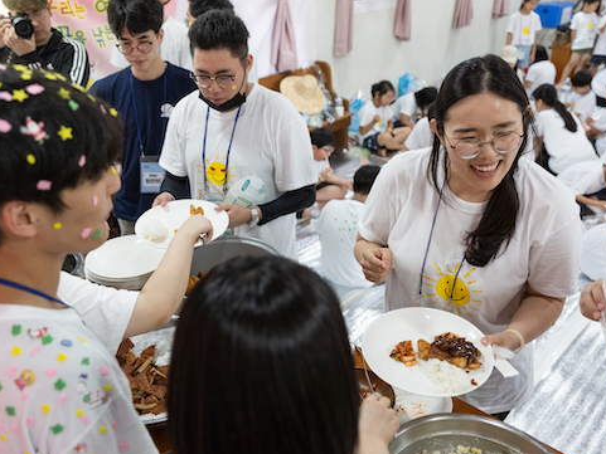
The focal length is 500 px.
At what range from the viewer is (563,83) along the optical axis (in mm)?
9867

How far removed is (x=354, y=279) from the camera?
141 inches

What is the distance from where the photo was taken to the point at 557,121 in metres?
5.00

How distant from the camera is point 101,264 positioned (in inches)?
69.5

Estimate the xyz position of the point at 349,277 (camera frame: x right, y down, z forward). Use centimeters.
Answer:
(32, 36, 355)

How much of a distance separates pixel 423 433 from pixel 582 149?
446 cm

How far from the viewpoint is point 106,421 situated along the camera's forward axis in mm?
761

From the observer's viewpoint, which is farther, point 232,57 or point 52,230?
point 232,57

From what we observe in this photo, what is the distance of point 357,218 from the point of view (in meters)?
3.31

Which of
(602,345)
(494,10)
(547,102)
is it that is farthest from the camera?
(494,10)

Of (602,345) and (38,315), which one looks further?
(602,345)

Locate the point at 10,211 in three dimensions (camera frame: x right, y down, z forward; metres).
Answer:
(-0.42, -0.02, 0.69)

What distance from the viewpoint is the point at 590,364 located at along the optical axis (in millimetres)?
3024

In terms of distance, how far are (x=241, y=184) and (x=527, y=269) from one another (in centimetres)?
115

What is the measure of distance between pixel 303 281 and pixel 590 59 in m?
11.0

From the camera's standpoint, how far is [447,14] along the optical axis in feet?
26.8

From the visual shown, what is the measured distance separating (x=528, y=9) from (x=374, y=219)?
7909 mm

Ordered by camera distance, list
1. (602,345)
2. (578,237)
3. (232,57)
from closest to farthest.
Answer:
1. (578,237)
2. (232,57)
3. (602,345)

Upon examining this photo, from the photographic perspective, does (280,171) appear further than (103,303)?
Yes

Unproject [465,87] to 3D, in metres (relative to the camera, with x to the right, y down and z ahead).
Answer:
(0.43, -0.37, 1.35)

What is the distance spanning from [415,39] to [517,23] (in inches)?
72.3

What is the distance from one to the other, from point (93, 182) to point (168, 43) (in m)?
2.94

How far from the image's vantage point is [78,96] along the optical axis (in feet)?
2.45
